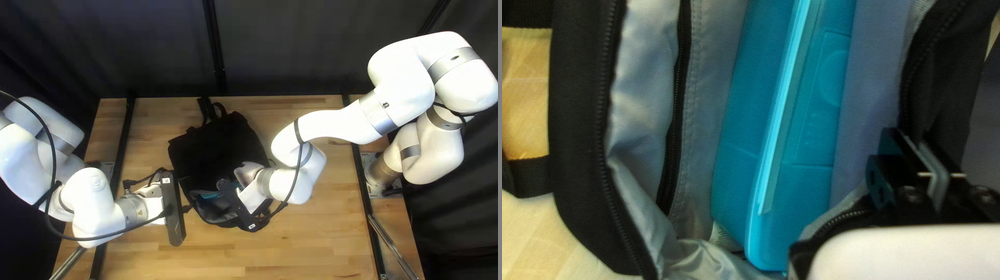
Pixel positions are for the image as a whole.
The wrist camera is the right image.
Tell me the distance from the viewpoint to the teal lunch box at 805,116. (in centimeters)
22.0 centimeters
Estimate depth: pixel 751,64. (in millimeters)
248 millimeters
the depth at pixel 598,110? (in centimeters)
15.3 centimeters
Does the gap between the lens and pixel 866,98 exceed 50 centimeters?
Nope
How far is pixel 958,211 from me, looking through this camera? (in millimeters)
116 millimeters
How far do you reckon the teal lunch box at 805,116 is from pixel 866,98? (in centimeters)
4.0 centimeters
